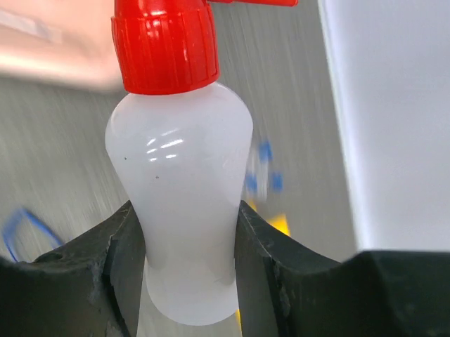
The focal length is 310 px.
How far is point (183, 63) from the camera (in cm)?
9.0
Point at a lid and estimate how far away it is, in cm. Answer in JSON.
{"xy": [163, 28], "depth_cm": 8.5}
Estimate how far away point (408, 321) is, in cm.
3.2
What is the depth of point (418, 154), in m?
0.444
